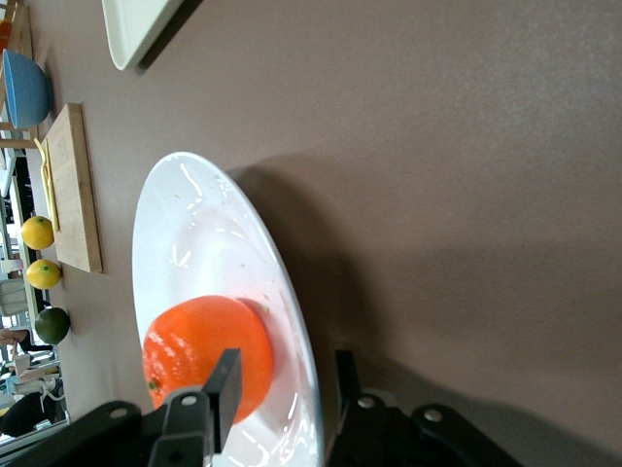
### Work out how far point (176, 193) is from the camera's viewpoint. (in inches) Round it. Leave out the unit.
9

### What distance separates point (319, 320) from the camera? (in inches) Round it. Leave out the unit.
7

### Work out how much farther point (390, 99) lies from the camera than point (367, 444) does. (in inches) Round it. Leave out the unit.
2

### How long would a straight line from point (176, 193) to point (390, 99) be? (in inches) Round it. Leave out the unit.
6

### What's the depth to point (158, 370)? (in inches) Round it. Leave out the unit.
7

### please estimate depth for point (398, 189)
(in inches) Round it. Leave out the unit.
6

